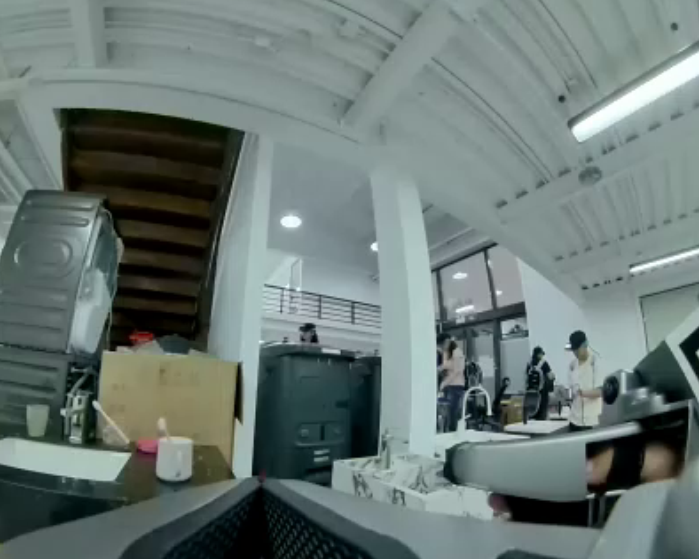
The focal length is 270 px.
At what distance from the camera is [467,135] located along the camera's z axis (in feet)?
6.886

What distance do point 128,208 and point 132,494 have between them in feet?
6.994

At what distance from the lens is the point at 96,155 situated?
1.377 metres

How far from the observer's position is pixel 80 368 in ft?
2.532

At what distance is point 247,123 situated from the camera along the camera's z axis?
154.9 cm

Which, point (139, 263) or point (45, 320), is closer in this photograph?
point (45, 320)

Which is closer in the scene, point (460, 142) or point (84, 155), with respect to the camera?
point (84, 155)

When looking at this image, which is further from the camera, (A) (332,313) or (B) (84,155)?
(A) (332,313)

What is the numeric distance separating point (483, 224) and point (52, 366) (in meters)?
3.414

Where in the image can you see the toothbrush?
[162, 428]

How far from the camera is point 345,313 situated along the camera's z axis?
5238mm

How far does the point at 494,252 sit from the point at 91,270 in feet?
23.794

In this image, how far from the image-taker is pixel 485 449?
130 mm

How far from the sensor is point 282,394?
1.259 m

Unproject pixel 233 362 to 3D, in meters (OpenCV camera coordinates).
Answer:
(-0.429, 0.308, 0.903)

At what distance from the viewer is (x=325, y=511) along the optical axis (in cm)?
6.5

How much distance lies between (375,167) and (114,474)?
221.0 centimetres

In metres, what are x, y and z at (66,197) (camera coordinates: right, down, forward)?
(-1.348, -0.519, 0.884)
